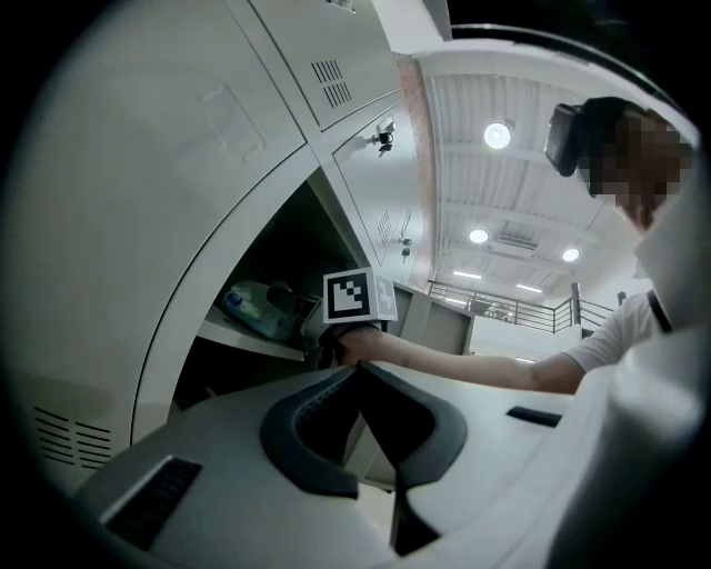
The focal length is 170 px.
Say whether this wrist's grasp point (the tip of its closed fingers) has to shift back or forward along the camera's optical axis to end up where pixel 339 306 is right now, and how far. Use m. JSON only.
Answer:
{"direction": "forward", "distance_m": 0.087}

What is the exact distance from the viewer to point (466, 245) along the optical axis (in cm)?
456.4

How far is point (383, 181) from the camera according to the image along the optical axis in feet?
1.063

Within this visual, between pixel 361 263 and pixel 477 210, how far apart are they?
477.5 cm

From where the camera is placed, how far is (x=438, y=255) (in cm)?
527.2

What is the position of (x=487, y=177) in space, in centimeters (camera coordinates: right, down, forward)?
(285.7, -234.5, 276.7)

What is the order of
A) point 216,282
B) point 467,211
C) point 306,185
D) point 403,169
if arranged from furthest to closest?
point 467,211 → point 403,169 → point 306,185 → point 216,282

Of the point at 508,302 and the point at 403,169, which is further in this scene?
the point at 508,302

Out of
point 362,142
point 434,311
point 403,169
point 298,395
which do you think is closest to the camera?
point 298,395

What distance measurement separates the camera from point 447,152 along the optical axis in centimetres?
277.1

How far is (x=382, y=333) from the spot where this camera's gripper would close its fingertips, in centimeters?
10.6

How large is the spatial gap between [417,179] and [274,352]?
686 mm

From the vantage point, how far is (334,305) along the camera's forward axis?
198 mm

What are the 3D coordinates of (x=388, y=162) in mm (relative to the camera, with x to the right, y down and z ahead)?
(69, -269, 323)

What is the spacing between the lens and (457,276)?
5229mm

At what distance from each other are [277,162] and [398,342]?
0.240m

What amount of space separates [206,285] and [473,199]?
4920 millimetres

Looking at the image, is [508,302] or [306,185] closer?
[306,185]

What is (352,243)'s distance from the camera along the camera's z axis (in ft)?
0.976

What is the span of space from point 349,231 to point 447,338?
0.304m

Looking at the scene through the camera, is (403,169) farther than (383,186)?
Yes

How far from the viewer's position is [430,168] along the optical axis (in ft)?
8.613

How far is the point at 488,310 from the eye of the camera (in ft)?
14.362

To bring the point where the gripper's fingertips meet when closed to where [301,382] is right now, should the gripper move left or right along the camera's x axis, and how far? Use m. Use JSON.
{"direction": "left", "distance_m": 0.035}

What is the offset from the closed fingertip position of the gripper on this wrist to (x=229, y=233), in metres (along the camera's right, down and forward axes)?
(-0.110, -0.093, 0.003)

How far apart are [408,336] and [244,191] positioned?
0.344 metres

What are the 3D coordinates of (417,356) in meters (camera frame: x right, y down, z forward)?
(0.074, 0.089, 0.191)
